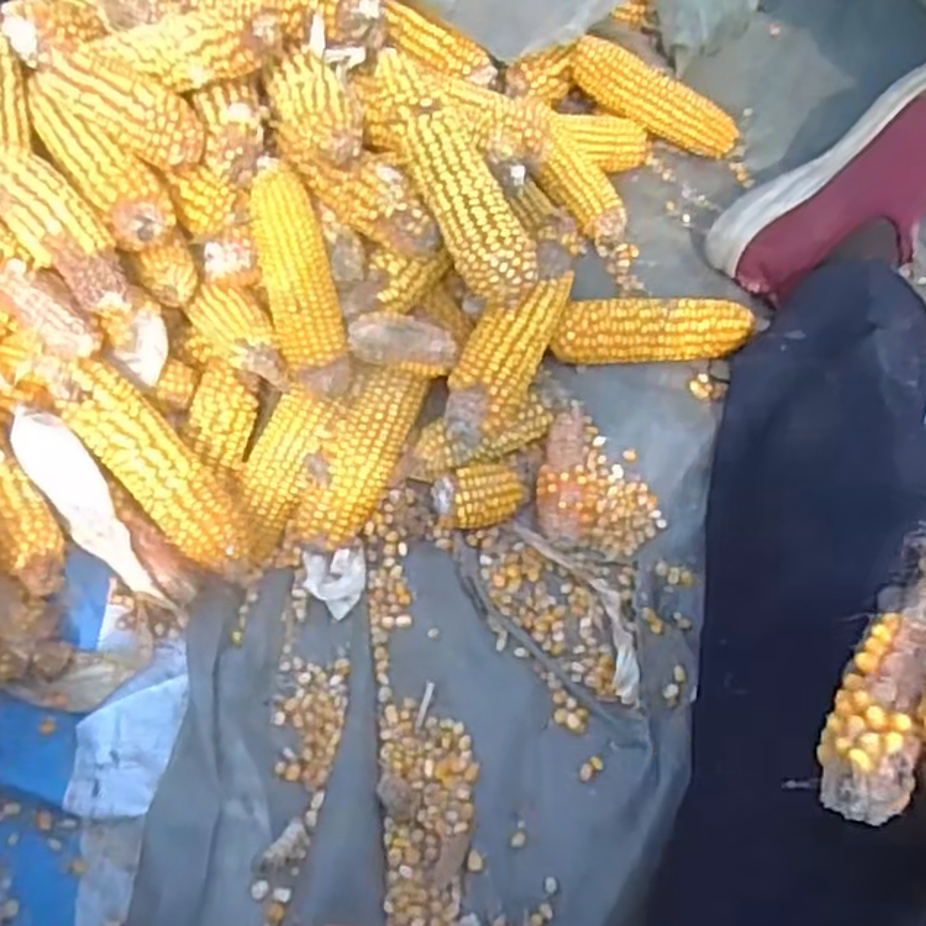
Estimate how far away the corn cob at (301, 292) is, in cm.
63.7
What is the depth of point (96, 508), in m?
0.597
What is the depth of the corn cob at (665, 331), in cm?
69.3
